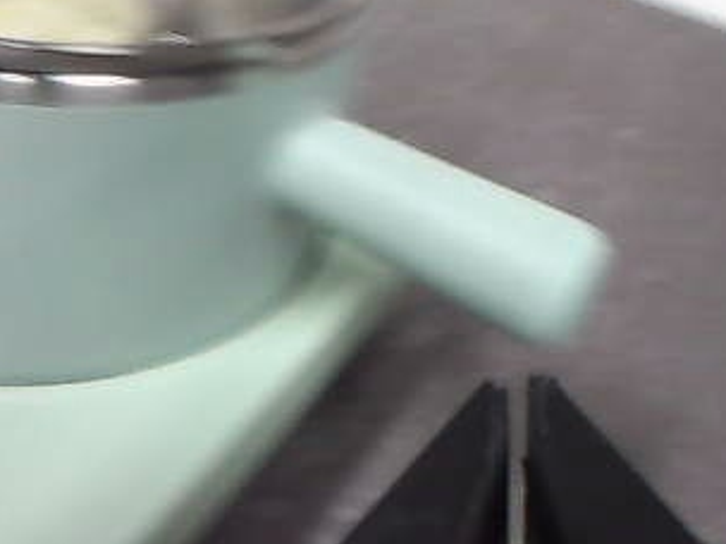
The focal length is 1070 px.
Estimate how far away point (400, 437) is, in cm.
34.5
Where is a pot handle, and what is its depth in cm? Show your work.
Pixel: (517, 258)
Endpoints: (278, 157), (592, 296)
Apparent size = √((592 - 278)² + (296 - 157)²) = 343 px
Actual size ≈ 8.3 cm
Distance from the camera = focal length × actual size / apparent size = 1070 × 8.3 / 343 = 25.9 cm
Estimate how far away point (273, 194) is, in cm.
26.5
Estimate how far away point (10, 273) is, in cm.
24.3
